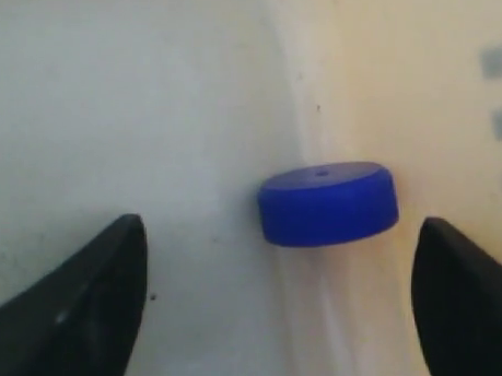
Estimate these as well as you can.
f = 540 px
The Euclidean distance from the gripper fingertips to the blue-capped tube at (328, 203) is 1.6 centimeters.
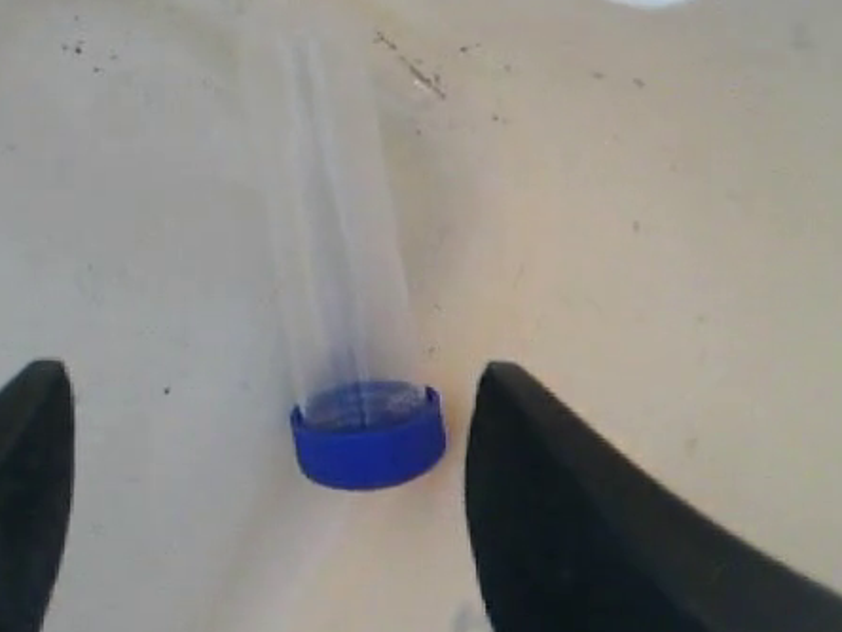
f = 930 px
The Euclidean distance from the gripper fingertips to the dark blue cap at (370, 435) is 8.7 centimeters.
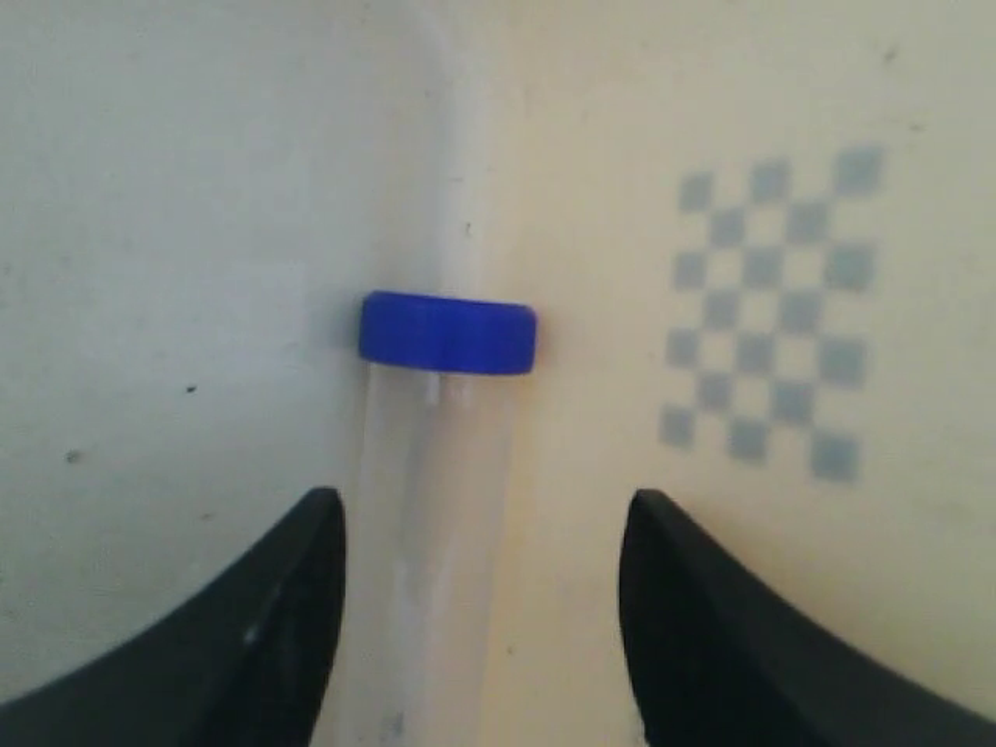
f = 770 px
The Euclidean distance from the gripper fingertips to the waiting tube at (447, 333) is 3.5 centimeters.
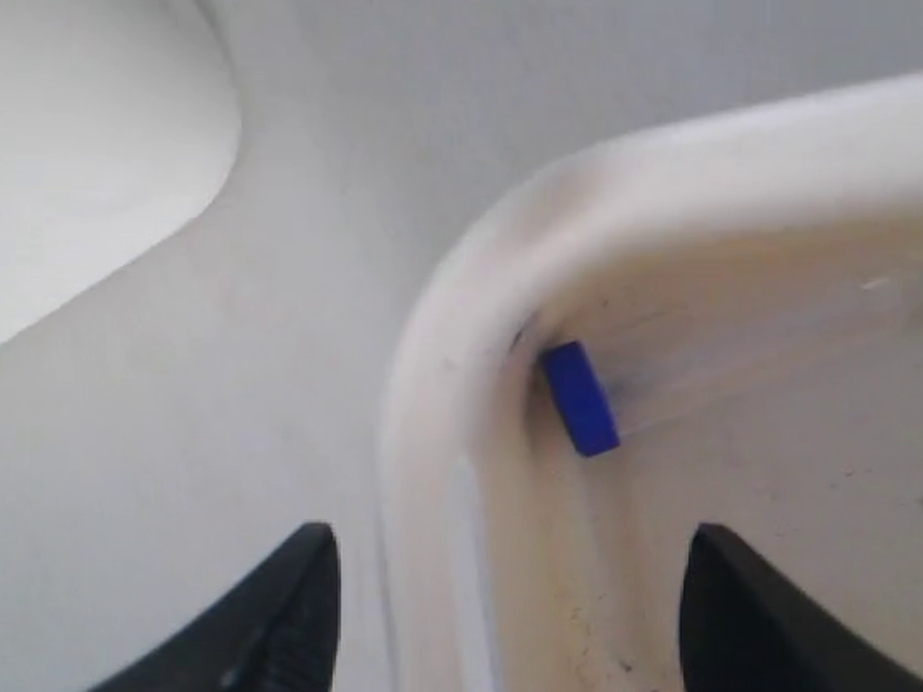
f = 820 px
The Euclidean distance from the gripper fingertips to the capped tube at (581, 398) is 12.7 centimeters.
